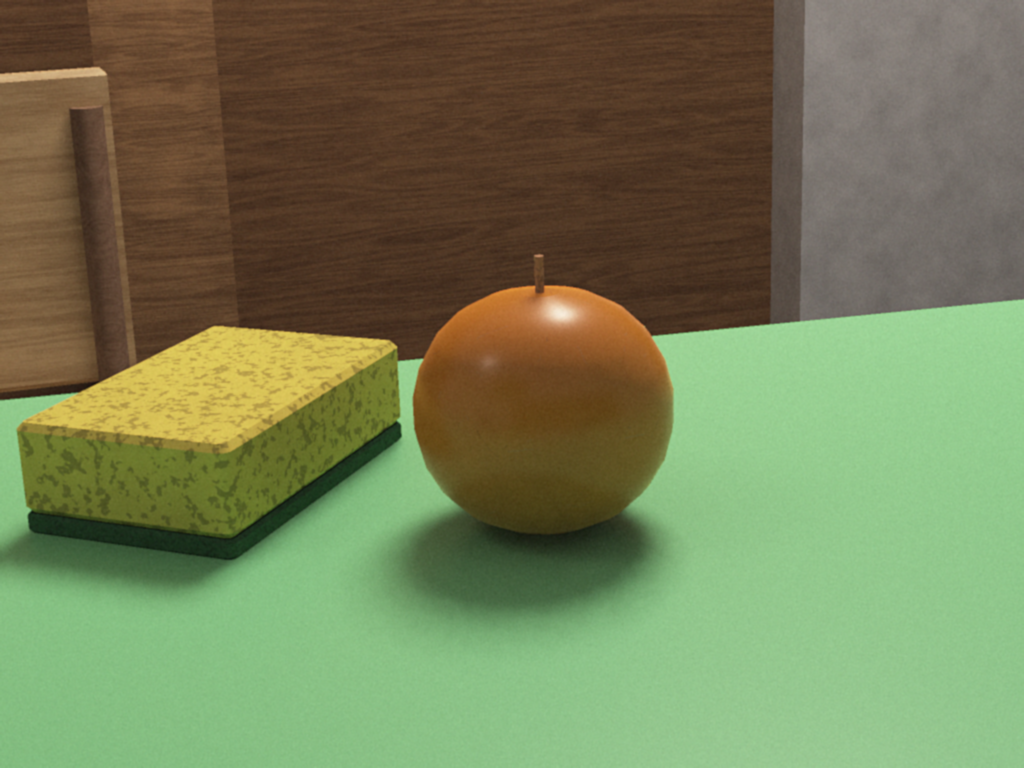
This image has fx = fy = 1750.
Q1. Guess how far the sponge seen at column 210, row 440 is from the lens.
A1. 46.8 cm.

Q2. how far away is pixel column 510, row 481 from the camera in this shot
A2. 45.4 cm.

Q3. At what distance from the camera does pixel column 944, row 411 appear?
A3. 57.2 cm.

